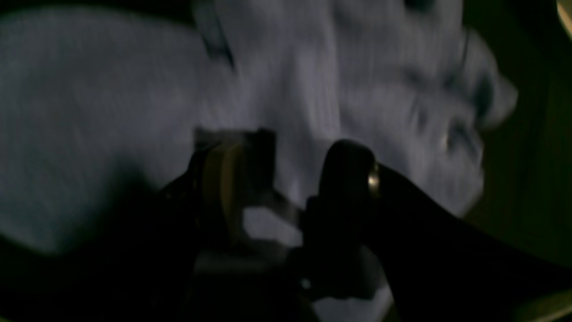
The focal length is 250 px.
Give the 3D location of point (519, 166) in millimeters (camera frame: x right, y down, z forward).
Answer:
(216, 5, 224)

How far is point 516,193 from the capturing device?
218mm

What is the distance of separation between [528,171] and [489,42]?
132 mm

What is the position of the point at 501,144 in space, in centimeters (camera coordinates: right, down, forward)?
(19.7, -1.5, 22.2)

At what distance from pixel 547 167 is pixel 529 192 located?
0.04 metres

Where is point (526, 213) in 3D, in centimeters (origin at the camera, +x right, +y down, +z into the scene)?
(21.7, 4.7, 21.7)

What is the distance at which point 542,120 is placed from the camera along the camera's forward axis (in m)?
0.24

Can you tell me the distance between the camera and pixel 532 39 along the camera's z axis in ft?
0.86

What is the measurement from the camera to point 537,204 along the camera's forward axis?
0.730 feet

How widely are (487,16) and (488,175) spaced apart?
0.17 m

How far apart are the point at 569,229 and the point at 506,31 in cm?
20.6

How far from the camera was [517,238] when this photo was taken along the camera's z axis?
21.0 centimetres

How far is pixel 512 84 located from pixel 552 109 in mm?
61

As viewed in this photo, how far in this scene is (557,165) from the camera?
0.784ft

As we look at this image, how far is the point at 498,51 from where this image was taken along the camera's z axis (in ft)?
0.80

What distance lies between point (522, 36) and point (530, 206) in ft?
0.60

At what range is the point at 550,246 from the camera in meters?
0.22

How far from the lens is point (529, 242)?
0.699 feet
